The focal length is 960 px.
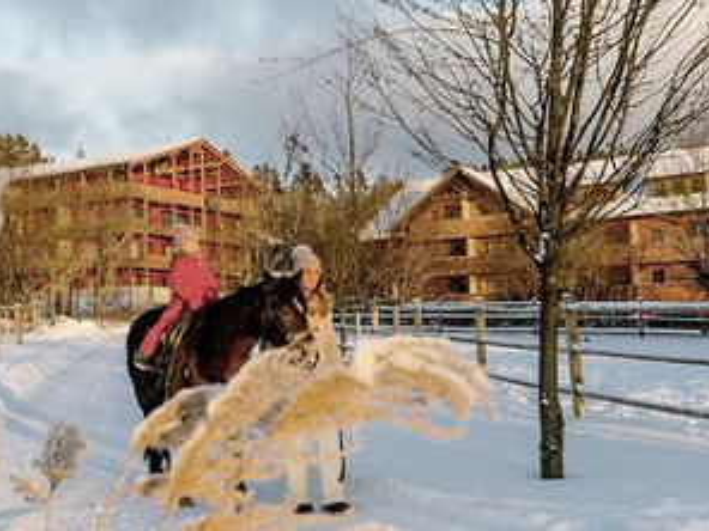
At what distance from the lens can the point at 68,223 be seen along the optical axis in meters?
41.4

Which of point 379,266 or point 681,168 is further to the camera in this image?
point 681,168

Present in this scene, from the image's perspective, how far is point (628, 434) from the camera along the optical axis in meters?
8.95

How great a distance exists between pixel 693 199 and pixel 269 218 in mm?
16367

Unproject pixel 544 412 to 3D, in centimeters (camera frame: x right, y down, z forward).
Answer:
(124, 99, 681)

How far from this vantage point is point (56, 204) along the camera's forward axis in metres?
40.8

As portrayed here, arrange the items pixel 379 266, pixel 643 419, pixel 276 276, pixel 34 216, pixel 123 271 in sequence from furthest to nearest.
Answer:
pixel 123 271 → pixel 34 216 → pixel 379 266 → pixel 643 419 → pixel 276 276

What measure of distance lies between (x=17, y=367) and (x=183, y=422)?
45.5ft

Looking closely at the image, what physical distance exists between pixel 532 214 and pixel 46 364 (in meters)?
11.0

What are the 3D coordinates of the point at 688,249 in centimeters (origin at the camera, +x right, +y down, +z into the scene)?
(1007, -48, 3230)

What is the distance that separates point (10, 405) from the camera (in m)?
10.7

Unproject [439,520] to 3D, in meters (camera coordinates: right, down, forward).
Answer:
(0.43, 1.35, 5.25)

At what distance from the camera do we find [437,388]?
1.06 meters

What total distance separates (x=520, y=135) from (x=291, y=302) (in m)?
2.43

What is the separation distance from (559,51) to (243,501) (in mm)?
5749

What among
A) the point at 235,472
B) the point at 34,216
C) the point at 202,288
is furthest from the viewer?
the point at 34,216

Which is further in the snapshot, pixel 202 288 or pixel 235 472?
pixel 202 288

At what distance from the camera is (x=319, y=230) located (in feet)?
61.8

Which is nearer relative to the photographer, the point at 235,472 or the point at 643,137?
the point at 235,472

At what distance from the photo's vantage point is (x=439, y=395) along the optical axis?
3.50 ft

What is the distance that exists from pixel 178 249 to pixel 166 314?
1.60 ft

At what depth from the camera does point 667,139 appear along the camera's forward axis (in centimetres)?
688

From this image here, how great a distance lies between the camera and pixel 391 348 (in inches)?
41.2
